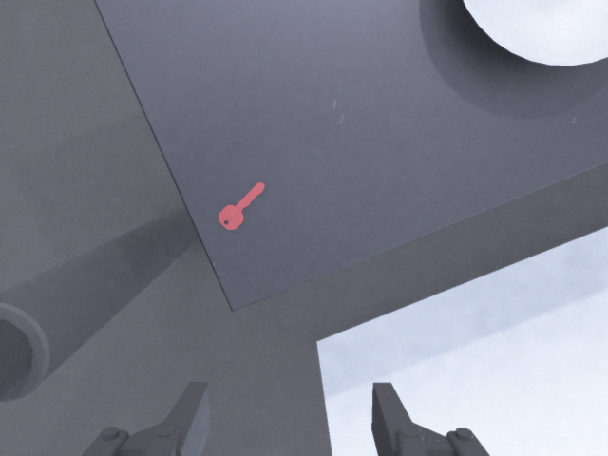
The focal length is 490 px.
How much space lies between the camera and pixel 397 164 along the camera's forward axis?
422mm

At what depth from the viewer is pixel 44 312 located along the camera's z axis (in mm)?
434

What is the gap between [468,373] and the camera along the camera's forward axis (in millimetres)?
812

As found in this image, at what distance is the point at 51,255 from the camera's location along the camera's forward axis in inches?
45.30

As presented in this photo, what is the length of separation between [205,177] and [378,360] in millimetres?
681

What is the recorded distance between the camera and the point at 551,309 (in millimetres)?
908

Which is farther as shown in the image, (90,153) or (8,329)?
(90,153)

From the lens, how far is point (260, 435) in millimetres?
1232

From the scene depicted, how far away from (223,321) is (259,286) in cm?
78.6

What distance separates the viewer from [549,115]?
42.0 cm

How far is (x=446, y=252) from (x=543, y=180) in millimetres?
765

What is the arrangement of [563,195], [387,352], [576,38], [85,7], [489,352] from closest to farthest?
1. [576,38]
2. [489,352]
3. [387,352]
4. [85,7]
5. [563,195]

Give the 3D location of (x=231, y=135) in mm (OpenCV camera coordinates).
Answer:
(-61, -78, 415)

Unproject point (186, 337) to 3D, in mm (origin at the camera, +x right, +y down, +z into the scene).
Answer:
(-284, 265, 1189)

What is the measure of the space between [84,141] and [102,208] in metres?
0.16

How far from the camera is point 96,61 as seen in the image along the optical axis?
1.09 meters

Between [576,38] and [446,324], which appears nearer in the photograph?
[576,38]

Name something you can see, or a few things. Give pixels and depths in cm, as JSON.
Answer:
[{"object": "key", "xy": [237, 210], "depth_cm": 42.1}]
